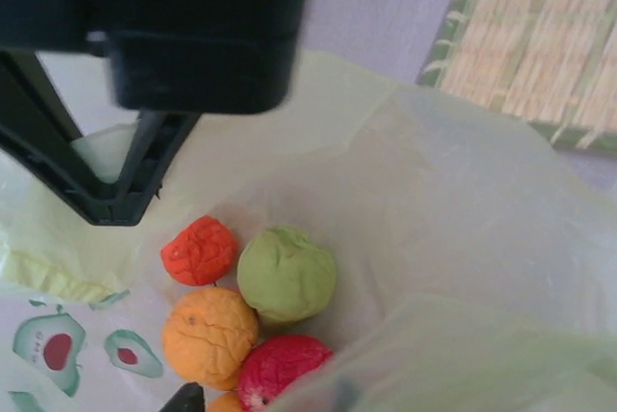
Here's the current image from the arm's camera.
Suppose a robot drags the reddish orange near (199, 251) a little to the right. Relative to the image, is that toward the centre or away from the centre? toward the centre
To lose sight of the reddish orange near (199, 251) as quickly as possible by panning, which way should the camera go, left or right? right
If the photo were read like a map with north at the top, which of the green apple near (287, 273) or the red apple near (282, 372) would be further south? the red apple
